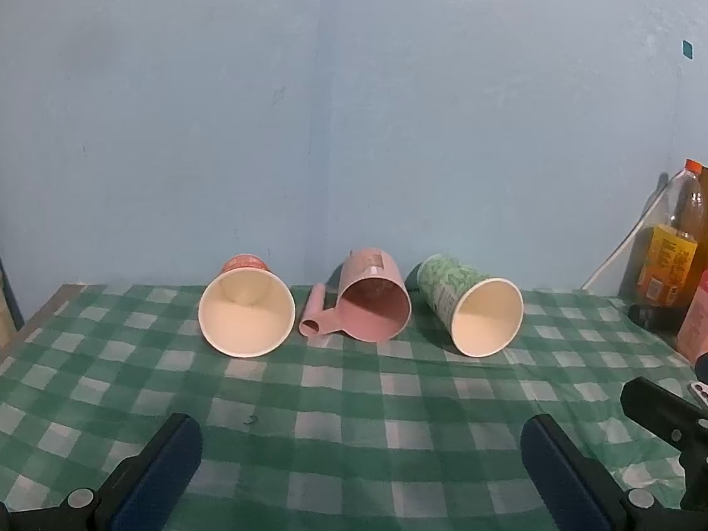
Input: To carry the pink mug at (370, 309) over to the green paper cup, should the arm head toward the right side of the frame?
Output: Yes
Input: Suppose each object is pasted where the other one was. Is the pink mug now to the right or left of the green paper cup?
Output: Right
